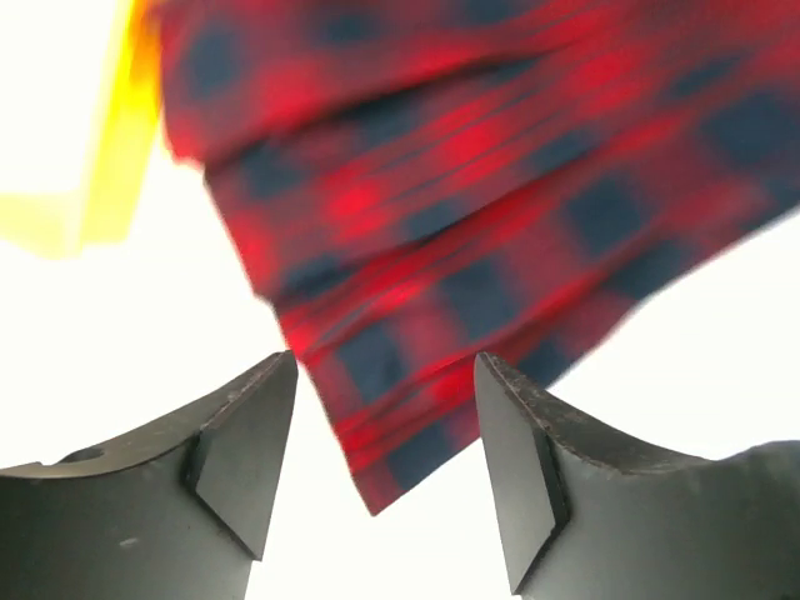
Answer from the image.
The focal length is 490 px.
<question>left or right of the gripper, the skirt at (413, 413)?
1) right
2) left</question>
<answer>1</answer>
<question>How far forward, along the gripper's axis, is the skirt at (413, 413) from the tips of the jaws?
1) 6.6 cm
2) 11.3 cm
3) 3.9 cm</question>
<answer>1</answer>
